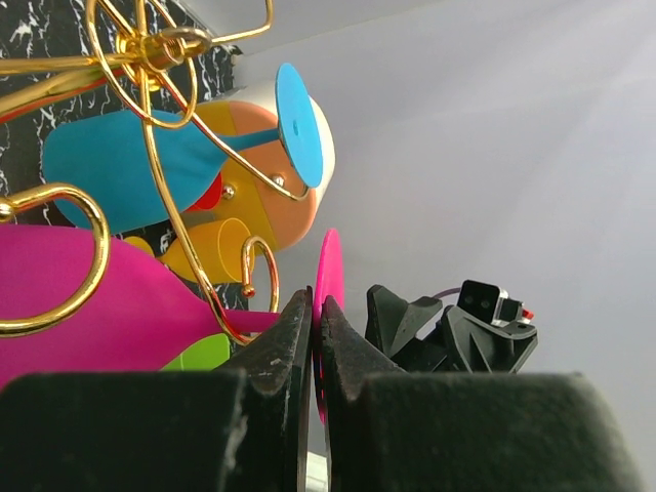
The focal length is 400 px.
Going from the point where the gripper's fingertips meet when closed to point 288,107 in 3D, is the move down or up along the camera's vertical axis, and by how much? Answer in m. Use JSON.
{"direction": "up", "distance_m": 0.100}

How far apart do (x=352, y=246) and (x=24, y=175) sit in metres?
0.551

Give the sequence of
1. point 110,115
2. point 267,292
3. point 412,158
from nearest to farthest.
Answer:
point 110,115 → point 412,158 → point 267,292

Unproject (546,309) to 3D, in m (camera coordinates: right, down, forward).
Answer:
(0.383, 0.102, 0.674)

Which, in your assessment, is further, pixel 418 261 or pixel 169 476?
pixel 418 261

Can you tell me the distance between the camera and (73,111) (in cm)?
48.7

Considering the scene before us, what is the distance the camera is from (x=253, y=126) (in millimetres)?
504

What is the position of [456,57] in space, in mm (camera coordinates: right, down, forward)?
(261, -366, 763)

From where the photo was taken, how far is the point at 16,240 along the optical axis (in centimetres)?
14.8

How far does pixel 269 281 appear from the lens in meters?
0.893

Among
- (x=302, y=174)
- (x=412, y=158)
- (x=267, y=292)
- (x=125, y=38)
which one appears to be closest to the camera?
(x=125, y=38)

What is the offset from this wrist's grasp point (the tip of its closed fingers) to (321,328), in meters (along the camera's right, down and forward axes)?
(0.002, 0.003, -0.042)

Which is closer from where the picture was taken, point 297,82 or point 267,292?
point 297,82

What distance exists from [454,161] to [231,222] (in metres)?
0.455

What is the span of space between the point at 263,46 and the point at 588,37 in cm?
64.9

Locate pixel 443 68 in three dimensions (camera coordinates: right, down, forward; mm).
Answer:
(238, -349, 771)

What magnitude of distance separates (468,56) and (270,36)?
43.0 cm

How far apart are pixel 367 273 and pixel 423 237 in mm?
130

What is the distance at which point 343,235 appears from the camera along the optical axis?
820 millimetres

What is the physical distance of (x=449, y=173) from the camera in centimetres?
74.8

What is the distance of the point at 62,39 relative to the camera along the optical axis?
1.583 feet

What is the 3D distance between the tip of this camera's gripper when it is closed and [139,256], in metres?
0.076

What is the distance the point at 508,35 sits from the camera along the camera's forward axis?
2.397ft

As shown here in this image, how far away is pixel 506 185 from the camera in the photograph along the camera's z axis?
0.707 meters

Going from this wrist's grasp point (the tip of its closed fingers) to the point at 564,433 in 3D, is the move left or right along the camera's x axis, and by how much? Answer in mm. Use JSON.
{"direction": "right", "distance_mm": 20}

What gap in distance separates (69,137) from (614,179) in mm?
751

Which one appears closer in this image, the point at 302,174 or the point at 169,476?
the point at 169,476
